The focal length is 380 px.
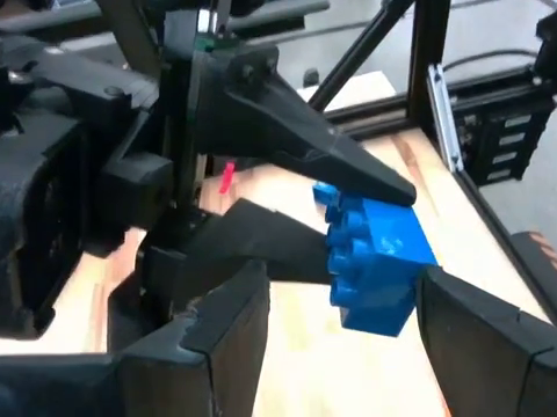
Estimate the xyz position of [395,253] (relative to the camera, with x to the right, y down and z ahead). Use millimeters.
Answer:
(32, 12, 101)

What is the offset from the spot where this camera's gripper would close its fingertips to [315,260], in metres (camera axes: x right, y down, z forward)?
(-0.005, -0.001, 0.032)

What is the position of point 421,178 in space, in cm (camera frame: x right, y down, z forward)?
(20.3, -4.2, 51.7)

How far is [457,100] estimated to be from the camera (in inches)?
23.41

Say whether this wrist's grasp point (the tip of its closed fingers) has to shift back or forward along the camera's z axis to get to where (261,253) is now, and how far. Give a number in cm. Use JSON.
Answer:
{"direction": "forward", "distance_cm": 3.3}

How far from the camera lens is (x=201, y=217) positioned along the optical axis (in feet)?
0.511

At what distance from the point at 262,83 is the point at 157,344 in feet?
0.312

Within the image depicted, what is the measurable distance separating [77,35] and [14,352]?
634mm

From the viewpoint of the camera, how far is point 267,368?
39.0cm

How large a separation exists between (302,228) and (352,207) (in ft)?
0.121

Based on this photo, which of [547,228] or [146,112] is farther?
[547,228]

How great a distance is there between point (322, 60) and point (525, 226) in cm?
165.1

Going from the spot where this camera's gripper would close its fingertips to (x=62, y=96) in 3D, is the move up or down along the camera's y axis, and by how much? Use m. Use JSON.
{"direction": "up", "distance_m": 0.053}

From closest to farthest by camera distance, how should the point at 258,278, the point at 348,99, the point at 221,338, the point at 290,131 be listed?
1. the point at 221,338
2. the point at 258,278
3. the point at 290,131
4. the point at 348,99

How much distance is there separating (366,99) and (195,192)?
1.834ft

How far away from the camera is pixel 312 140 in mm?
117

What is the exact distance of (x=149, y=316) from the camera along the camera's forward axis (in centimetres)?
14.2

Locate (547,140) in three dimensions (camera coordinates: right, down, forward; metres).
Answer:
(1.237, -0.313, 1.623)

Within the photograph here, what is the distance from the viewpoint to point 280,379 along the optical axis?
38.0 cm

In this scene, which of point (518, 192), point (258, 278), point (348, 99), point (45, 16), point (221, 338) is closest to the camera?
point (221, 338)

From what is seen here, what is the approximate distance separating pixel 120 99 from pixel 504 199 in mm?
1663

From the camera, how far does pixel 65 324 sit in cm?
47.2

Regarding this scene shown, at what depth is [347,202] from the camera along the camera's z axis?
0.409 ft

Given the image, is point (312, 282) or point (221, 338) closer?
point (221, 338)

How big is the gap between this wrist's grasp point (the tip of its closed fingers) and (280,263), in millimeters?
35

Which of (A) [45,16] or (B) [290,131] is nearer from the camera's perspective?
(B) [290,131]

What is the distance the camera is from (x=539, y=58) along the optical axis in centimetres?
57.4
